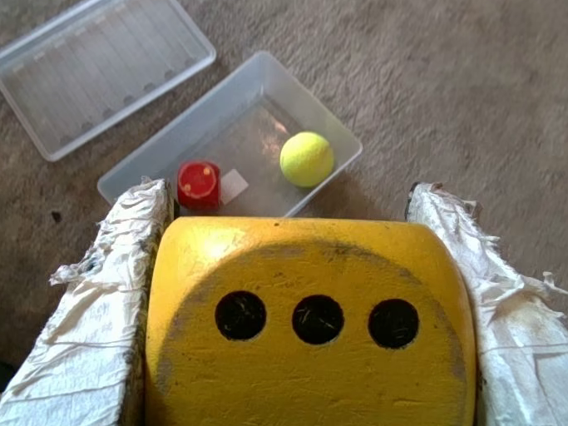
Operator: Tell me the distance between pixel x=214, y=22 and pixel x=167, y=141. In cm, please.
Robot: 21.1 cm.
Operator: Estimate how far pixel x=316, y=48 lies from pixel x=487, y=172 in the physical scene. In cm, please.
Robot: 28.8 cm.
Operator: Is pixel x=481, y=17 nearer the camera than pixel x=167, y=141 is?
Robot: No.
Operator: What's the range from the camera to pixel x=540, y=12 in cm?
Robot: 80.3 cm.
